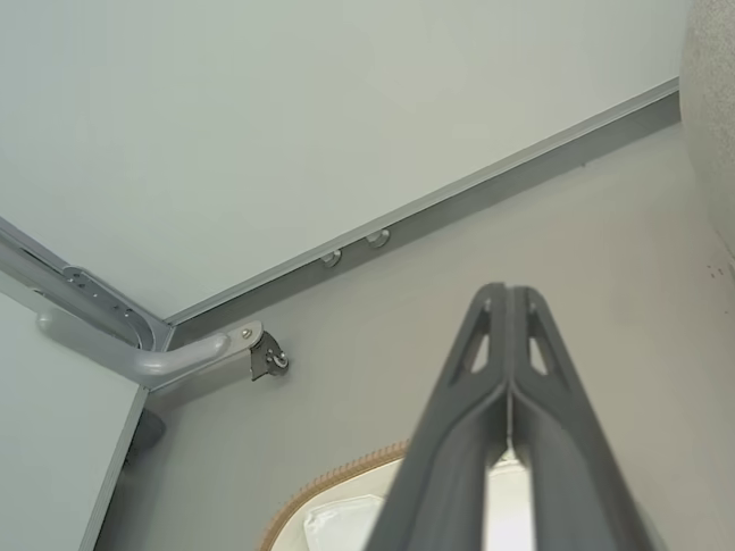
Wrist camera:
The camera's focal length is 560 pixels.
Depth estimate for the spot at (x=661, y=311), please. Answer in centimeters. 53.0 cm
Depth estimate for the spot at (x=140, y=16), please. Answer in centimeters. 63.8 cm
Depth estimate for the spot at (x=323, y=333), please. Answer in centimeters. 85.7 cm
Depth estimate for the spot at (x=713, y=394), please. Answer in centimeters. 45.2 cm
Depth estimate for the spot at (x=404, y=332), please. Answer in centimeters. 74.8 cm
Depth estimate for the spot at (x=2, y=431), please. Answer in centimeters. 72.5 cm
